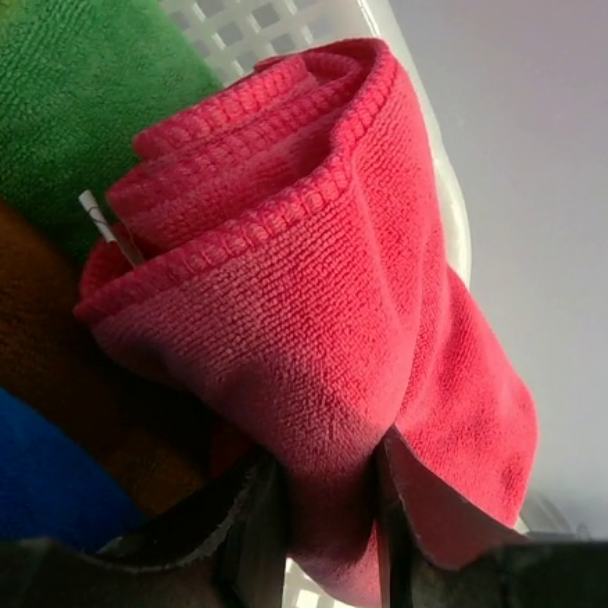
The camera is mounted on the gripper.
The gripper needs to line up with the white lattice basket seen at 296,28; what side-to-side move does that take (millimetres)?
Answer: left by 13mm
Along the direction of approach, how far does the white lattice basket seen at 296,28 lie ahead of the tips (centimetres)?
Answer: 10.5cm
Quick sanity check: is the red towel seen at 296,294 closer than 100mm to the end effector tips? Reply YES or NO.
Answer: YES
